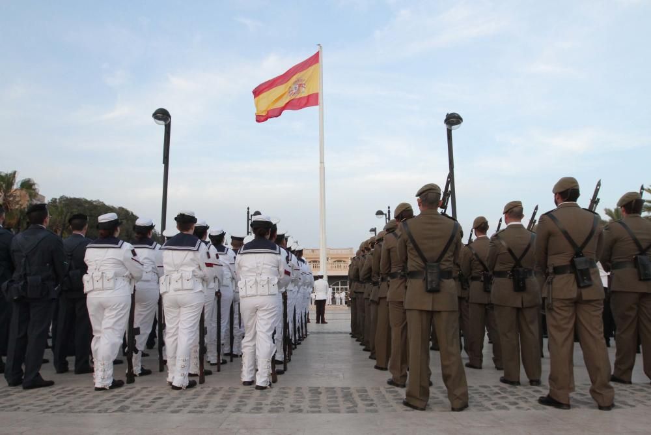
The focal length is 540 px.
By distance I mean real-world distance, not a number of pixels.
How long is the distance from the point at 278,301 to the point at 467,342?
3.62 meters

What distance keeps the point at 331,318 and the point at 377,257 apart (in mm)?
13737

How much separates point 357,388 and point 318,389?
490mm

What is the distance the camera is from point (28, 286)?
22.0 feet

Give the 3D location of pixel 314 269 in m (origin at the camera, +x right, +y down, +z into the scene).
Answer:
(-1.58, 7.58, 79.12)

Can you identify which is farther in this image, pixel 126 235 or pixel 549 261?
pixel 126 235

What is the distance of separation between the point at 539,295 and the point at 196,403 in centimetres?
452

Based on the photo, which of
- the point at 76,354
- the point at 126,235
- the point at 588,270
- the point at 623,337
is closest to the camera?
the point at 588,270

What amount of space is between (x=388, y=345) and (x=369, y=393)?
1841 millimetres

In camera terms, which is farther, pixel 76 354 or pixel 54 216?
pixel 54 216

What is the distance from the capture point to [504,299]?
709cm

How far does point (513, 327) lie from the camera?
7.02m

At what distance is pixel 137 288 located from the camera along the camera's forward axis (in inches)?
311

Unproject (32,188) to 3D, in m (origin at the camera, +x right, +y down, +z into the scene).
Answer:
(-21.15, -2.07, 38.81)

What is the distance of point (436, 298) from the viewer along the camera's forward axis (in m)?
5.59

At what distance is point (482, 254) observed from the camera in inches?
340

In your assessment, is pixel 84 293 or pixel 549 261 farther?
pixel 84 293

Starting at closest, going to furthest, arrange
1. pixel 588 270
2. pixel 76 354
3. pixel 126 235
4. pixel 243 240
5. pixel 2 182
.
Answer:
pixel 588 270, pixel 76 354, pixel 243 240, pixel 2 182, pixel 126 235

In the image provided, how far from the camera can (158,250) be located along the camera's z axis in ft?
27.5

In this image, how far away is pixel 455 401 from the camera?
5410 millimetres

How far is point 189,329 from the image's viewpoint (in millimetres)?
6758

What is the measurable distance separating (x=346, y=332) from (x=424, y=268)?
9909 millimetres

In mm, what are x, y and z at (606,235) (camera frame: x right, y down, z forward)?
(3791, 246, 7246)
